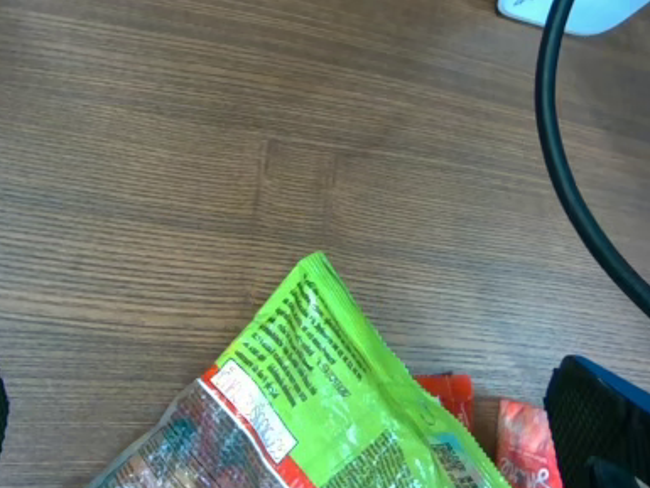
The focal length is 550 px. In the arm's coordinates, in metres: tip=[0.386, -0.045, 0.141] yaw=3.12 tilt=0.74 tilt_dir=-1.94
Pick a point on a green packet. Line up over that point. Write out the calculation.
Green packet: pixel (306, 419)
Going straight down, the gripper lands at: (172, 349)
Error right in the image ≈ 0.054 m
Error up in the image ≈ -0.027 m
Image right, in the arm's axes = (cos(yaw), sin(yaw)) = (cos(3.12), sin(3.12)) = (-1.000, 0.022)
Image up, in the arm's axes = (-sin(yaw), cos(yaw)) = (-0.022, -1.000)
Move = error right × image right + error up × image up = 0.054 × (-1.000, 0.022) + (-0.027) × (-0.022, -1.000) = (-0.053, 0.028) m
Target = tip + move = (0.386, -0.045) + (-0.053, 0.028) = (0.333, -0.017) m
Length of the move = √((-0.053)² + 0.028²) = 0.060 m
Lined up to begin with (within 0.02 m)? 0.060 ≥ 0.02, so no
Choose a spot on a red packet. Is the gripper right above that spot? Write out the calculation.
Red packet: pixel (524, 446)
Going straight down, the gripper lands at: (172, 349)
Error right in the image ≈ 0.166 m
Error up in the image ≈ -0.044 m
Image right, in the arm's axes = (cos(yaw), sin(yaw)) = (cos(3.12), sin(3.12)) = (-1.000, 0.022)
Image up, in the arm's axes = (-sin(yaw), cos(yaw)) = (-0.022, -1.000)
Move = error right × image right + error up × image up = 0.166 × (-1.000, 0.022) + (-0.044) × (-0.022, -1.000) = (-0.165, 0.048) m
Target = tip + move = (0.386, -0.045) + (-0.165, 0.048) = (0.221, 0.003) m
Length of the move = √((-0.165)² + 0.048²) = 0.172 m
Lined up (within 0.02 m)? 0.172 ≥ 0.02, so no
